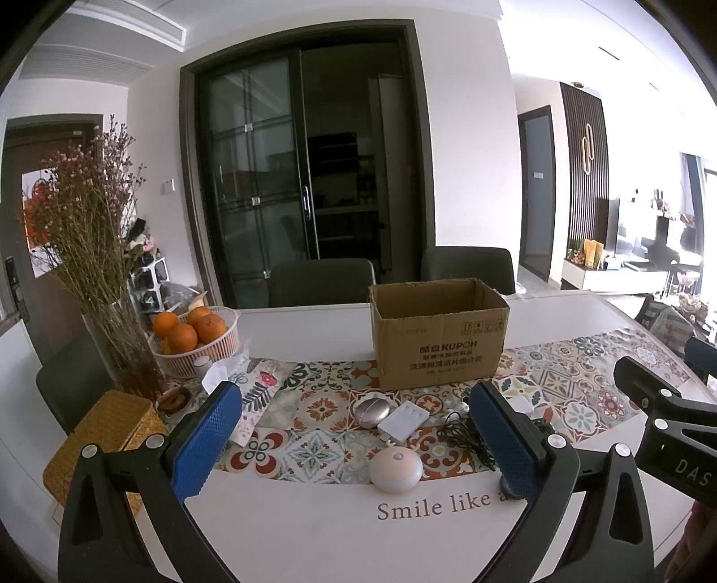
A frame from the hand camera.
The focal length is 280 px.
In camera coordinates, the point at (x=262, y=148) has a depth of 146.0 centimetres.
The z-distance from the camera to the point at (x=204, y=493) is 28.6 centimetres.
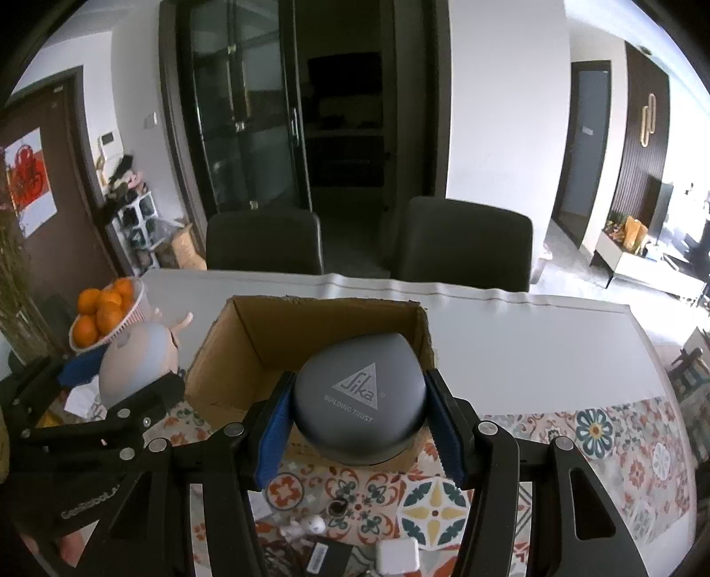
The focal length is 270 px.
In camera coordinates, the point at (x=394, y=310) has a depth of 29.5 centimetres.
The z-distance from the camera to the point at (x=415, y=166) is 132.4 centimetres.
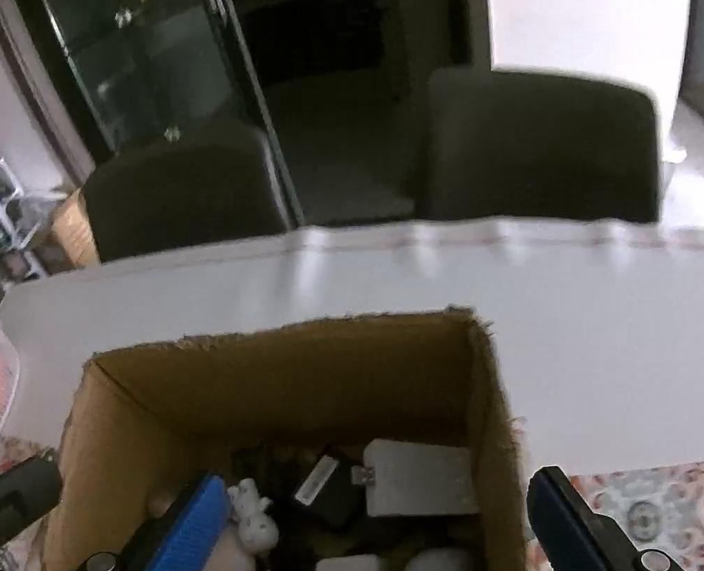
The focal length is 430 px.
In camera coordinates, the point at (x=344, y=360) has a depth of 22.4 centimetres.
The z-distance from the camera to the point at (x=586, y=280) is 38.8 centimetres.
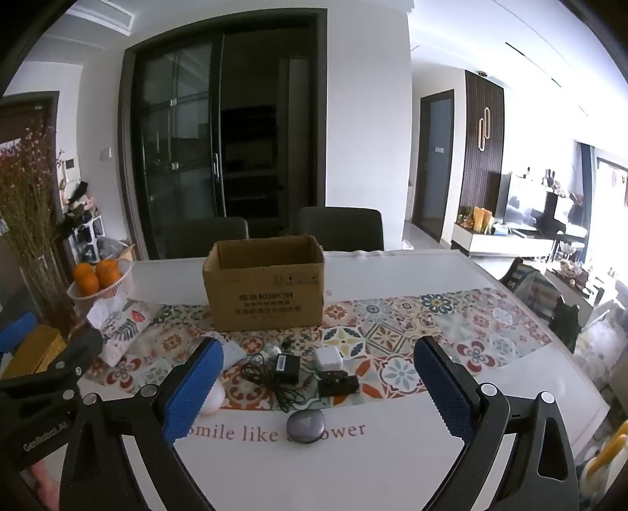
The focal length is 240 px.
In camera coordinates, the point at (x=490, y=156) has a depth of 213.9 centimetres.
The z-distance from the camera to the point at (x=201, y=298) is 59.5 centimetres.
